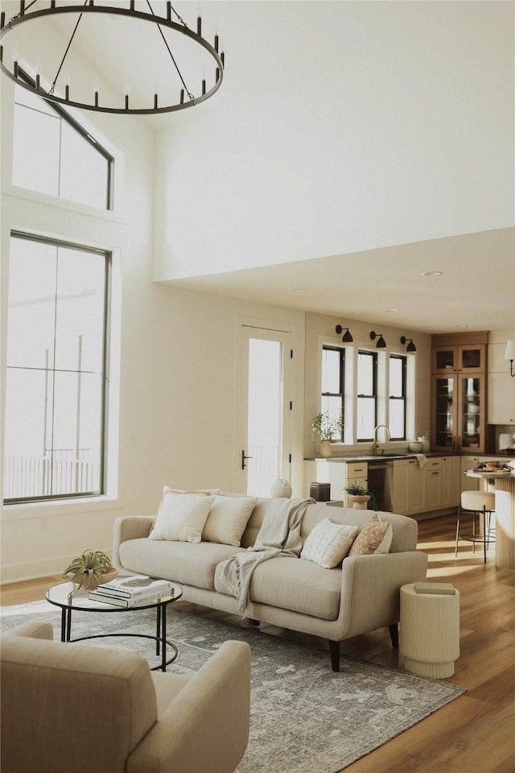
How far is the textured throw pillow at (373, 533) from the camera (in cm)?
401.2
